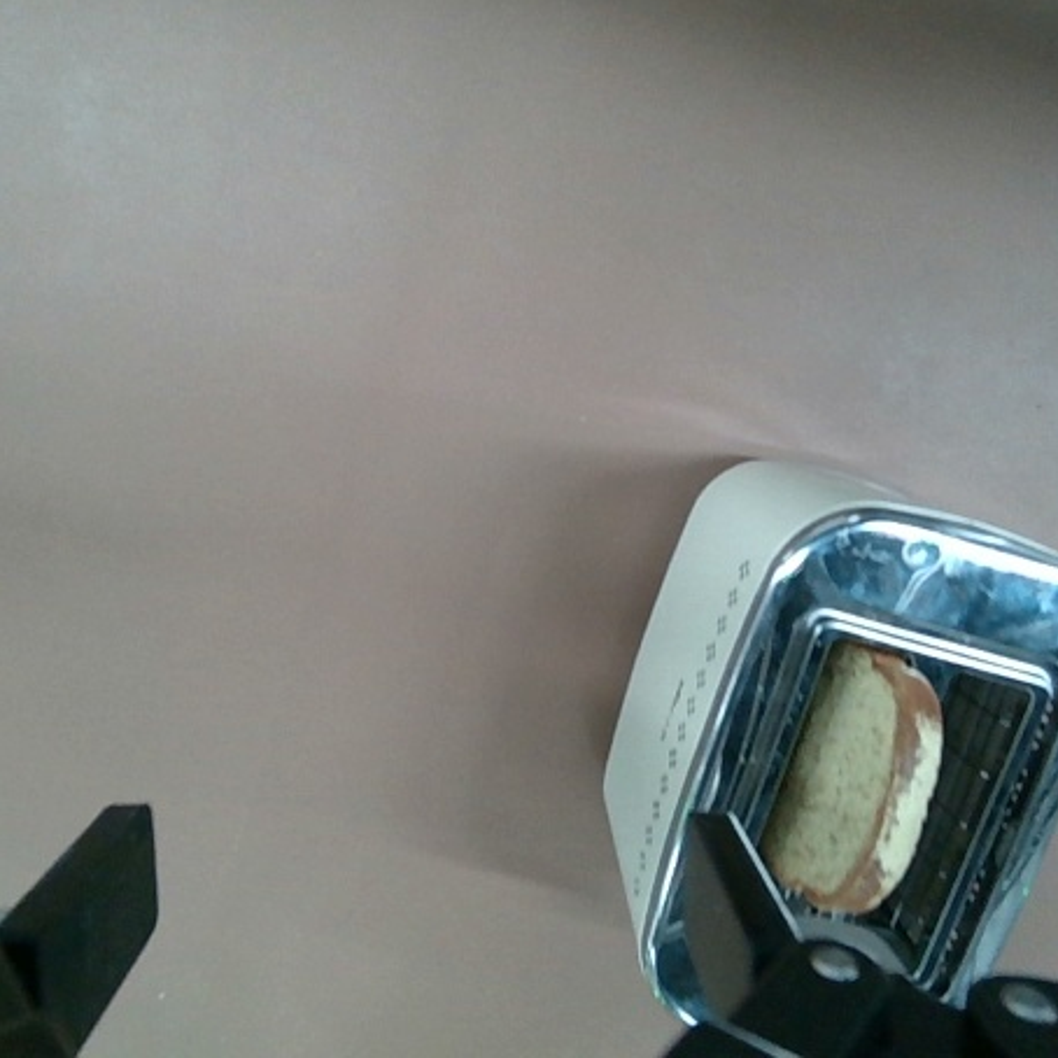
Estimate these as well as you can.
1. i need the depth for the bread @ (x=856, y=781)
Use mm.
approximately 350 millimetres
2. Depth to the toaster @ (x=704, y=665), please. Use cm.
approximately 40.2 centimetres
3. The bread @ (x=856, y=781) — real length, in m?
approximately 0.102 metres
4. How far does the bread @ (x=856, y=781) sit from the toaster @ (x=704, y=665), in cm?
approximately 7.9 centimetres
